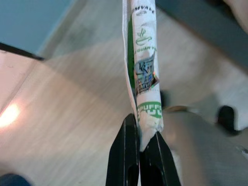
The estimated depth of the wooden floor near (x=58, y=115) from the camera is 68.5 centimeters.
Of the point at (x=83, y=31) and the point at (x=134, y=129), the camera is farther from the point at (x=83, y=31).
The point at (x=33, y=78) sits 68.2 centimeters from the camera.
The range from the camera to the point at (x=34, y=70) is 68.2 centimeters.
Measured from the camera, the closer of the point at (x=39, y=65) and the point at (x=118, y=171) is the point at (x=118, y=171).
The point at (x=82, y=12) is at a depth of 63.3 centimeters.
